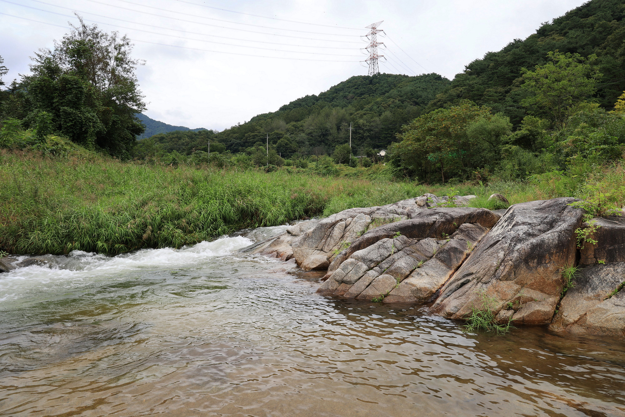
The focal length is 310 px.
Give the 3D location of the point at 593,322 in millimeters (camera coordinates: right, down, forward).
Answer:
(4042, 1631, 4523)

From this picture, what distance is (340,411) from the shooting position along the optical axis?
9.61ft

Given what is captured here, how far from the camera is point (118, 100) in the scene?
31453 millimetres

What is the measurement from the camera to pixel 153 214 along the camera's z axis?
11.3 m

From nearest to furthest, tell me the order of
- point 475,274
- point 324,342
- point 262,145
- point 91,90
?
point 324,342, point 475,274, point 91,90, point 262,145

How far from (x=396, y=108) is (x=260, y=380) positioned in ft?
245

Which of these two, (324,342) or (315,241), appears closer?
(324,342)

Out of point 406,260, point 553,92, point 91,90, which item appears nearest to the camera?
point 406,260

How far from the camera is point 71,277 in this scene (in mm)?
7965

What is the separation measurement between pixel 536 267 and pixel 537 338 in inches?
44.1

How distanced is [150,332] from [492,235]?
6.11 m

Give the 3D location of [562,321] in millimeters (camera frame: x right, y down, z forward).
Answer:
(3763, 1699, 4738)

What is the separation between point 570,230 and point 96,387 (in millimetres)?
6875

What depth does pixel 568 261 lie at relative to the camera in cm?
507

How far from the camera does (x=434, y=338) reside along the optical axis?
4469 mm

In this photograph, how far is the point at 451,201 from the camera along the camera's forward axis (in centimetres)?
937

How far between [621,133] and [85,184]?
20738mm

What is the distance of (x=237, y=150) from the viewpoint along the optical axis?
77.1 metres

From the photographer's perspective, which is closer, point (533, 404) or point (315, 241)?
point (533, 404)

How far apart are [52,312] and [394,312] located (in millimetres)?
5926

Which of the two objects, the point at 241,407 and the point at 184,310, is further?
the point at 184,310

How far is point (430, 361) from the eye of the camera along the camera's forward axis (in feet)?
12.6

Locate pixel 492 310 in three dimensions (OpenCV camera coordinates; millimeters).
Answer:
(2816, 1590, 4926)
